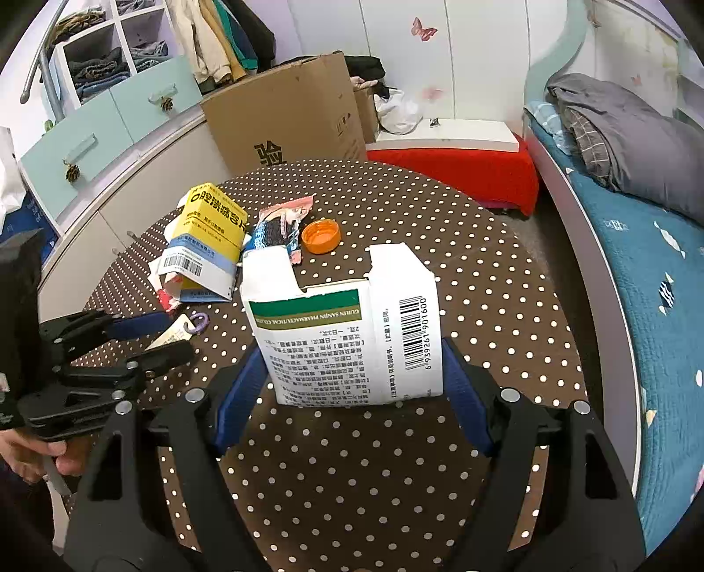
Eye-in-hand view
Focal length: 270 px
The photo places pixel (417, 254) at a depth of 19 cm.
Seen from the camera, pixel (298, 218) lies at a depth of 23 cm.
Of pixel (324, 149) and pixel (209, 188), the shallower in depth is pixel (209, 188).
Pixel (145, 134) sits 64 cm from the camera.
Pixel (209, 188) and pixel (298, 218) sit about 9 cm from each other.
